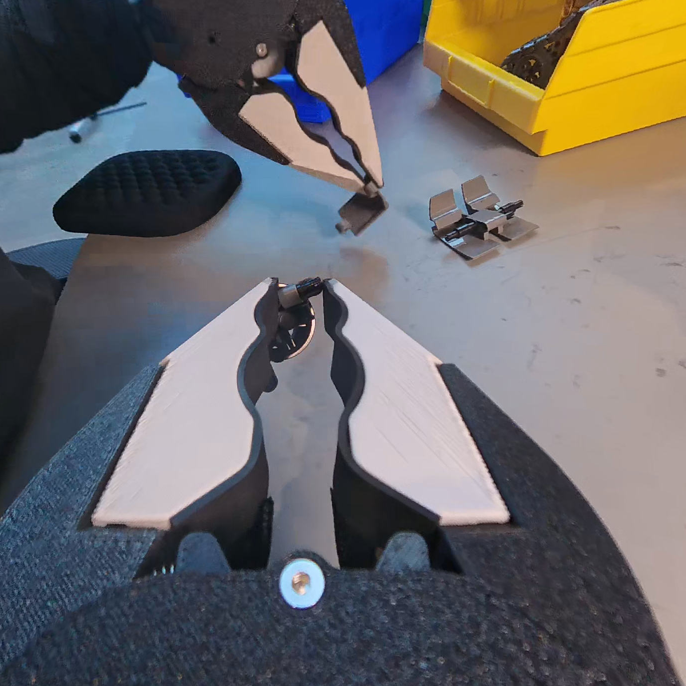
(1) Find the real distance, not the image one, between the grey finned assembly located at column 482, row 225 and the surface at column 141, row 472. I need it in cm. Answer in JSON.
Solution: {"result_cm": 26.3}
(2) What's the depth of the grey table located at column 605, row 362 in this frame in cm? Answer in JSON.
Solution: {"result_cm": 21.7}
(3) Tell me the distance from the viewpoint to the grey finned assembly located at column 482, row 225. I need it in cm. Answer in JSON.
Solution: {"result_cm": 27.5}
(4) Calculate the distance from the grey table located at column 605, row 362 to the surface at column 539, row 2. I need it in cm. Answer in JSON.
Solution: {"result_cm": 42.0}
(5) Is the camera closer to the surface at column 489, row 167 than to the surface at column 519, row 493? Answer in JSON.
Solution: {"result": false}
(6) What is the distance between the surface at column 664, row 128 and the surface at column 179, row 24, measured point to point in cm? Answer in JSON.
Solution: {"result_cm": 37.9}
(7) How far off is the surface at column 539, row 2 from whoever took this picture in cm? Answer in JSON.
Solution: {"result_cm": 41.8}
